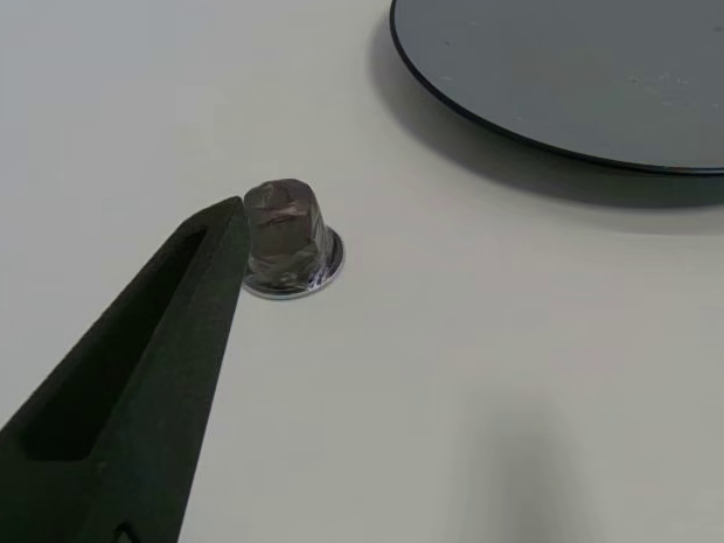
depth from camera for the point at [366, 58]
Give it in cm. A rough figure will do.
Approx. 35 centimetres.
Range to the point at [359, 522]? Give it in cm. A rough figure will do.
Approx. 19 centimetres.
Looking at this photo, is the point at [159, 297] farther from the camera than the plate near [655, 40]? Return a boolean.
False
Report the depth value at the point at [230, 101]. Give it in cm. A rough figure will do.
Approx. 33 centimetres.
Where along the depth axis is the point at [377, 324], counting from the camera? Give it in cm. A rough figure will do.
Approx. 24 centimetres.
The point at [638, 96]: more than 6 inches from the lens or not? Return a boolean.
True
